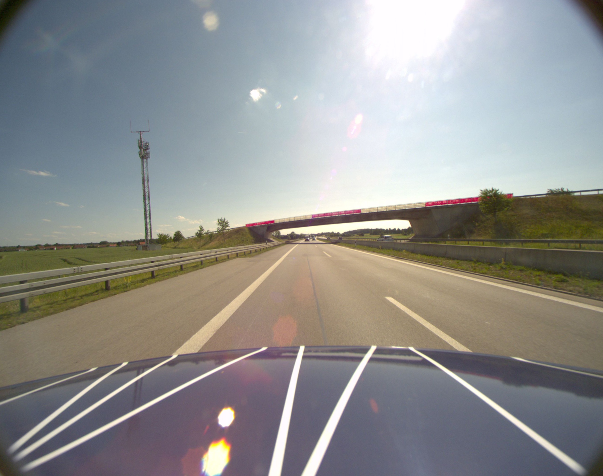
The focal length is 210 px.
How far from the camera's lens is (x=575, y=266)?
6.33 metres

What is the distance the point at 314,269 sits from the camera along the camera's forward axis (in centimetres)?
1079

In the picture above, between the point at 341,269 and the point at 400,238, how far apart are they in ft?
87.1

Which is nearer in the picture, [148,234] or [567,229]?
[567,229]

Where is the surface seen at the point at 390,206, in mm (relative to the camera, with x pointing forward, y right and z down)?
(48267, 19972, -7616)

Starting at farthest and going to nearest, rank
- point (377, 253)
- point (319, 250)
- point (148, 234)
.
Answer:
point (148, 234), point (319, 250), point (377, 253)

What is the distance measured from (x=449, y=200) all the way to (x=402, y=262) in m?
39.6

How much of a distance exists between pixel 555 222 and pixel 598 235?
4403mm

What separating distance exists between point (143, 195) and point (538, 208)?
96874 millimetres

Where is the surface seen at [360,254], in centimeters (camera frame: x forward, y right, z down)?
(1881, 515, 124)

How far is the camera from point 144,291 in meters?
7.19

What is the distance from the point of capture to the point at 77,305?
19.1ft

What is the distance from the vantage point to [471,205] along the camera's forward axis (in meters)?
41.3

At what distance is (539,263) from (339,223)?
56259mm

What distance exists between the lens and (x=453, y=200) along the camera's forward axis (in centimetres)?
4255

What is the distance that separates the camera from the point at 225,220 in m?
67.5

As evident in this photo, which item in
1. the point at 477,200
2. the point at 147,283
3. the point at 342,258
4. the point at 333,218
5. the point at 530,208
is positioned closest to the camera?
the point at 147,283

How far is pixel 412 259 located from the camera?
13.4m

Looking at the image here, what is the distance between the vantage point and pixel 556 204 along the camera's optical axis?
111 ft

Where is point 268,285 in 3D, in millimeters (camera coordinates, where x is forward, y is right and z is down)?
(7567, -1230, 1616)

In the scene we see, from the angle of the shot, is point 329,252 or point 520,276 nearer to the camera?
point 520,276

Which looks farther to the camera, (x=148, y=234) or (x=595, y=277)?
(x=148, y=234)

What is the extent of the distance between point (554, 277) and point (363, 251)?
51.6 ft
